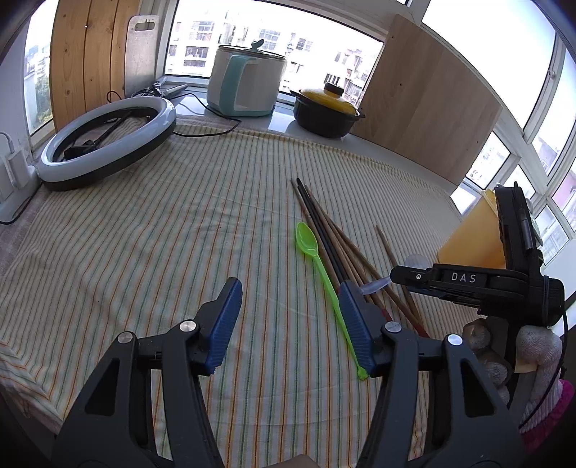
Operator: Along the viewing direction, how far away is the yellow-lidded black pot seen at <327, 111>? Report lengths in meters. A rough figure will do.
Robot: Along the camera's viewing axis, the yellow-lidded black pot seen at <327, 111> is 0.42 meters out.
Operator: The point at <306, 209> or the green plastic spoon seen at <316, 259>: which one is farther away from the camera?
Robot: Between the point at <306, 209> and the green plastic spoon seen at <316, 259>, the greater distance from the camera belongs to the point at <306, 209>.
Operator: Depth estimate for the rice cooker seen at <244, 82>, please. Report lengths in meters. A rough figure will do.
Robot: The z-distance from the camera to the rice cooker seen at <244, 82> is 0.35 meters.
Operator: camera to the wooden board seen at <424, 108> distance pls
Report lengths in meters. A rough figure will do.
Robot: The depth of the wooden board seen at <424, 108> is 0.50 meters.
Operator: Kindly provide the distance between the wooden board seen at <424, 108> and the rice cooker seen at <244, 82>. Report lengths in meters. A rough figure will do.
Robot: The straight-line distance between the wooden board seen at <424, 108> and the rice cooker seen at <244, 82> is 0.53 meters.
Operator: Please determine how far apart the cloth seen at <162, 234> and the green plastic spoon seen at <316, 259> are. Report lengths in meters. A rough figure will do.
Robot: The green plastic spoon seen at <316, 259> lies at a distance from the cloth seen at <162, 234> of about 0.15 meters.
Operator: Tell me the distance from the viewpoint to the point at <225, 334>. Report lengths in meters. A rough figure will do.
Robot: From the lens, the point at <225, 334> is about 0.09 meters away.
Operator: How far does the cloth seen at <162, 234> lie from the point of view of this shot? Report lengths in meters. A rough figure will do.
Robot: From the viewpoint of this photo, the cloth seen at <162, 234> is 0.19 meters away.
